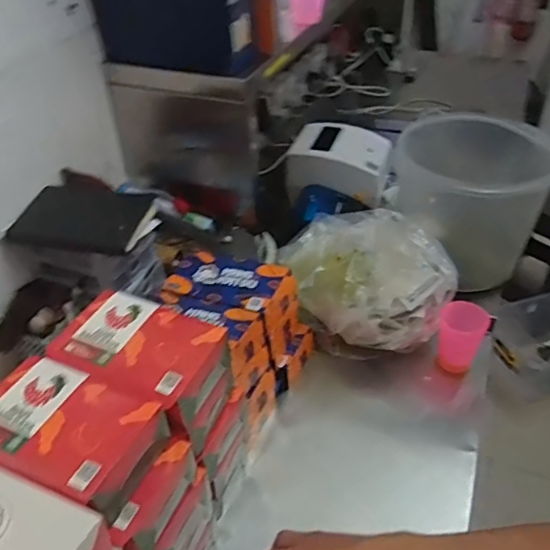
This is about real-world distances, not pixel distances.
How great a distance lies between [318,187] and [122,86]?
475 mm

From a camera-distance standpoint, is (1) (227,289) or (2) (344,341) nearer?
(1) (227,289)

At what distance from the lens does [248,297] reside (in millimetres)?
822

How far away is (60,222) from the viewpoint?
965 mm

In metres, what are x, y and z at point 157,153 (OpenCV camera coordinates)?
(-0.245, -0.253, 1.127)

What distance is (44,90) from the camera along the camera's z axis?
917 millimetres

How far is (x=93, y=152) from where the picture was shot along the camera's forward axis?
3.437 feet

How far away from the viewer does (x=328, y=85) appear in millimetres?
1830

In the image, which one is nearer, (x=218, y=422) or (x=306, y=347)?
(x=218, y=422)

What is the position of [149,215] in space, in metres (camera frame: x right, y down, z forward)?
(-0.219, -0.103, 0.942)

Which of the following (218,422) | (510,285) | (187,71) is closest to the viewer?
(218,422)

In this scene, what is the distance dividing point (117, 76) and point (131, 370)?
0.669 m

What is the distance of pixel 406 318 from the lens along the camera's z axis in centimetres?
94.7

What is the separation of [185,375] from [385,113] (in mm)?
1497

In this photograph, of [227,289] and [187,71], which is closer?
[227,289]

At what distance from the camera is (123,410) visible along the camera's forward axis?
1.797 feet

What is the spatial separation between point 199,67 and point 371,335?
566mm

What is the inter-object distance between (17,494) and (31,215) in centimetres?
58.3

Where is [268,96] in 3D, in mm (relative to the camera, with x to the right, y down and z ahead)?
(-21, -556, 1682)

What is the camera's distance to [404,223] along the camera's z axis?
3.237 ft

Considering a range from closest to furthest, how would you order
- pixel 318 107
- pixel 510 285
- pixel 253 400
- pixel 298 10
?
pixel 253 400
pixel 298 10
pixel 318 107
pixel 510 285

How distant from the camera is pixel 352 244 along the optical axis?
105.9 centimetres

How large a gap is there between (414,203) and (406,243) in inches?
6.65
